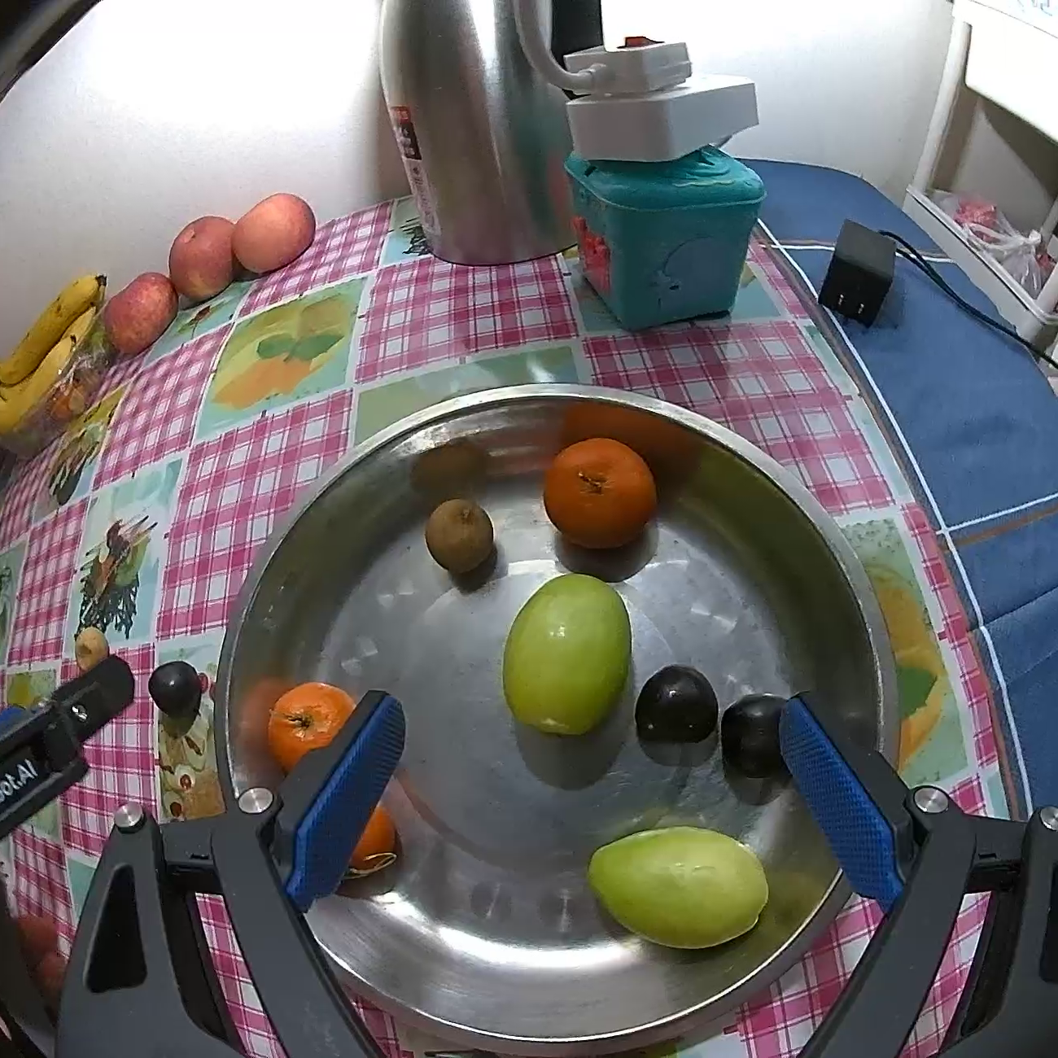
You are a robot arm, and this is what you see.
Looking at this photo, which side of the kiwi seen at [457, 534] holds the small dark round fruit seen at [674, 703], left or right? right
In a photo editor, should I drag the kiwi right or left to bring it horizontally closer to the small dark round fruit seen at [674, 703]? right
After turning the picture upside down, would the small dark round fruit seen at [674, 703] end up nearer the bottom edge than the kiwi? no
